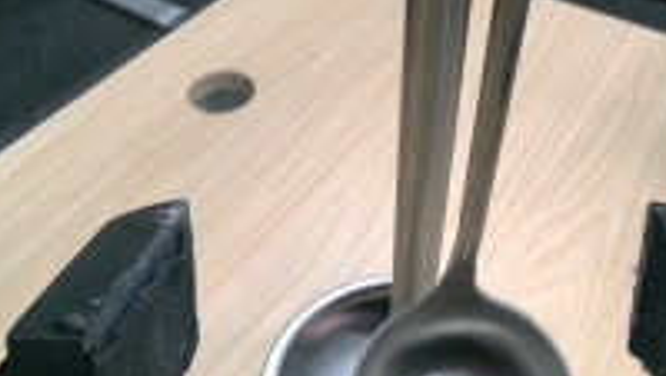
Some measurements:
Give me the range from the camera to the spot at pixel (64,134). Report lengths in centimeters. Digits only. 51.1
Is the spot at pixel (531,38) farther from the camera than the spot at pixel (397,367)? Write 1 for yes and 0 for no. 1
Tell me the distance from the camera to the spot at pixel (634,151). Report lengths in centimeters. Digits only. 48.3
